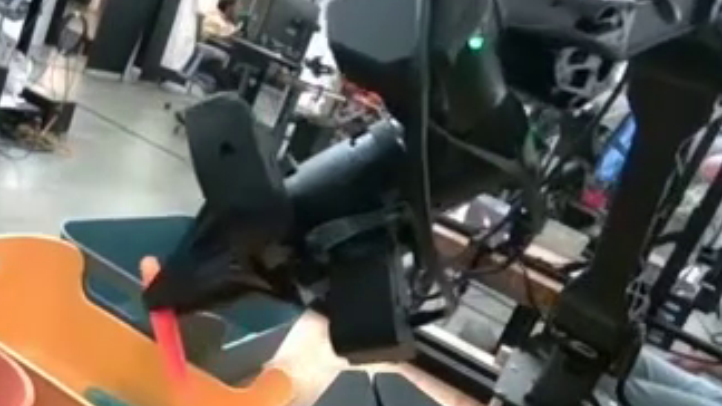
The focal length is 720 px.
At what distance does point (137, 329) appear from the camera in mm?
451

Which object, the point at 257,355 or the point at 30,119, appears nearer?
the point at 257,355

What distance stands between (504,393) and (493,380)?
0.043 metres

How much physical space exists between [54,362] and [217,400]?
0.380 ft

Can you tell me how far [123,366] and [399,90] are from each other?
26.1 cm

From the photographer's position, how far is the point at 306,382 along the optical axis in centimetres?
59.8

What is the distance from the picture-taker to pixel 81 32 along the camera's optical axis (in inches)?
172.60

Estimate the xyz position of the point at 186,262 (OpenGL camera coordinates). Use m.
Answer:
(-0.091, -0.031, -0.371)

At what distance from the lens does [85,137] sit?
4.692 metres

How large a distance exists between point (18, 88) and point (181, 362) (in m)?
3.940

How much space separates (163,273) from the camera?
37.9cm

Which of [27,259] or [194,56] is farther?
[194,56]

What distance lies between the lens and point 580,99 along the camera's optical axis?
0.368 m

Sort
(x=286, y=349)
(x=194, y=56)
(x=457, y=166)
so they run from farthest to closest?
(x=194, y=56) > (x=286, y=349) > (x=457, y=166)

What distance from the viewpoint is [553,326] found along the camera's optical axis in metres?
0.734

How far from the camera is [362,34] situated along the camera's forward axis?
29.8 cm

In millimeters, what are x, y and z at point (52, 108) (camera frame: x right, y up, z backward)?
(-1724, 527, -4005)

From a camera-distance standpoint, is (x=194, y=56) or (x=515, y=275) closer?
(x=515, y=275)

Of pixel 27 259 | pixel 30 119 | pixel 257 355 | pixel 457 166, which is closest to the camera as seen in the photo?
pixel 457 166

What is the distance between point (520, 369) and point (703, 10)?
44.5cm

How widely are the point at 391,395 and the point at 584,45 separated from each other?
11.81 inches

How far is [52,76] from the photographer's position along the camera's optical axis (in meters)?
4.242

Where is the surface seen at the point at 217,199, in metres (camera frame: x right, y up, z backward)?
(-0.059, 0.001, -0.297)
